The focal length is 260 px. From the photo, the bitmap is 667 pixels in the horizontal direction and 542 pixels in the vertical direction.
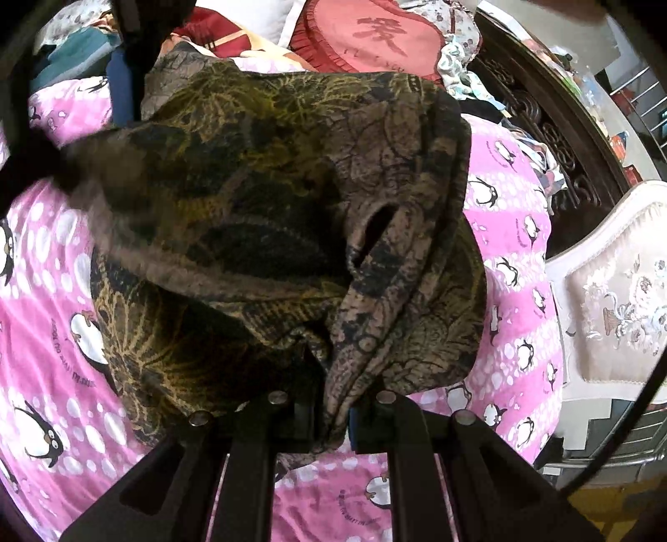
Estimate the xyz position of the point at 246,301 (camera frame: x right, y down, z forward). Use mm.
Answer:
(-30, 8, 88)

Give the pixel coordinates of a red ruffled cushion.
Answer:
[375,37]

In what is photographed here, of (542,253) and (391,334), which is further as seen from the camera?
(542,253)

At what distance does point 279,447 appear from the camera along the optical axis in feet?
0.213

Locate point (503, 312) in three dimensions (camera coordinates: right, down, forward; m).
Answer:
(0.216, 0.041, 0.268)

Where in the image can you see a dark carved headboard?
(554, 133)

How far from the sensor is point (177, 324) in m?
0.092

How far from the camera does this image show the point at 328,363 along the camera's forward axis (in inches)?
3.55

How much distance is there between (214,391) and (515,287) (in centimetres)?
38.5

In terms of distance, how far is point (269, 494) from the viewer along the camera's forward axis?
0.141 ft

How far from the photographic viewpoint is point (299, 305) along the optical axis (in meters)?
0.095

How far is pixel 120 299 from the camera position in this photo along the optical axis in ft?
0.273

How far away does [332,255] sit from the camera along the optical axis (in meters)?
0.100

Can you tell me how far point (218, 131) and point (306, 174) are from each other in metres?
0.041

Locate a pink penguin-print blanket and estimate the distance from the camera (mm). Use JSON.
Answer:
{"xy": [512, 233], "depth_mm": 316}

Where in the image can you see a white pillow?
[249,10]

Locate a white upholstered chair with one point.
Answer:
(616, 308)

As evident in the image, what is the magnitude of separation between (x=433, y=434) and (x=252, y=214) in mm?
96

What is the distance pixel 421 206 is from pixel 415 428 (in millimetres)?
73

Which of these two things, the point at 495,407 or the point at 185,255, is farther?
the point at 495,407

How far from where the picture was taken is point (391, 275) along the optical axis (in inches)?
3.29

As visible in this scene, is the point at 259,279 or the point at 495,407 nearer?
the point at 259,279
